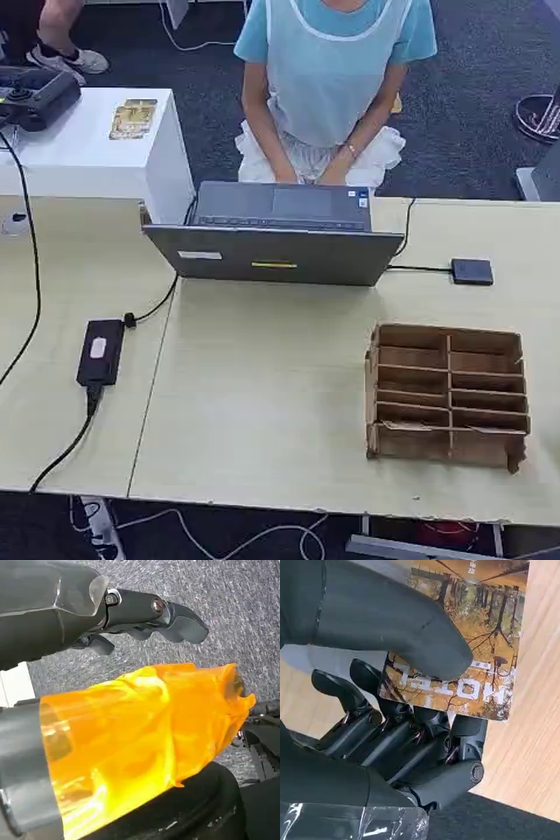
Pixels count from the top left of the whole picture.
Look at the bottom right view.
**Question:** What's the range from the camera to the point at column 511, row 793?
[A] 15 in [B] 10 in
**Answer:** B

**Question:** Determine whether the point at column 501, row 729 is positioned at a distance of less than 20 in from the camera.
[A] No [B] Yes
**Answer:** B

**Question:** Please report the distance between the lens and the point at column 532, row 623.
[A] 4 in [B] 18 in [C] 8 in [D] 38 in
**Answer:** C

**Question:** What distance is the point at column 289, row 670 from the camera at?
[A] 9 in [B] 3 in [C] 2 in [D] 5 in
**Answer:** A

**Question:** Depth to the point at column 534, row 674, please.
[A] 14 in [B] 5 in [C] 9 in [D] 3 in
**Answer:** C

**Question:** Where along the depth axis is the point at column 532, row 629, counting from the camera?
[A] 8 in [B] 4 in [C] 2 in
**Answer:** A

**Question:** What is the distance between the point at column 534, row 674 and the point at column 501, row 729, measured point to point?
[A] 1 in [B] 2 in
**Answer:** B

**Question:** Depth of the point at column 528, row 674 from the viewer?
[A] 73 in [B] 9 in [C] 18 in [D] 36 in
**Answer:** B

